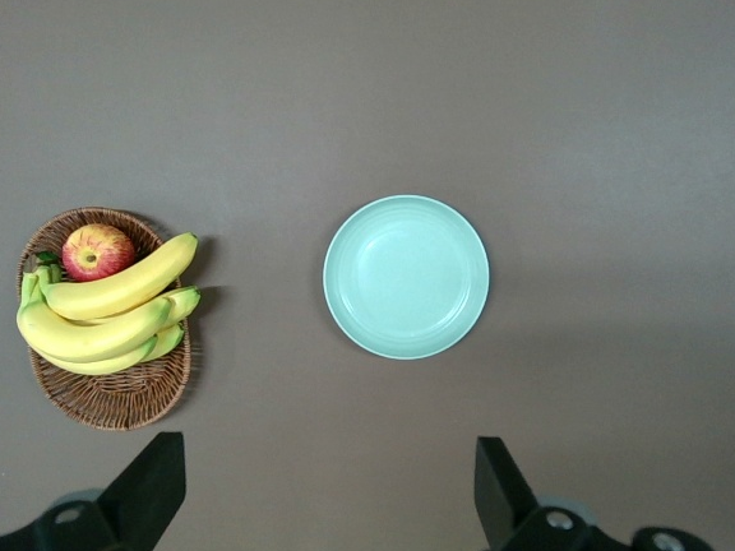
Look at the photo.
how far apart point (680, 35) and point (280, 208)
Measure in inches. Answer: About 20.3 inches.
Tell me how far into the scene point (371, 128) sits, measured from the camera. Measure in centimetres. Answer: About 59.8 centimetres.
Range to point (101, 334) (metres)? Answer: About 0.529 metres.
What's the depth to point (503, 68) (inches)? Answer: About 23.1 inches.
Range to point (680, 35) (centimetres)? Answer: About 57.9 centimetres.
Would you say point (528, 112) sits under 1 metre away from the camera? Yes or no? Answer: Yes.
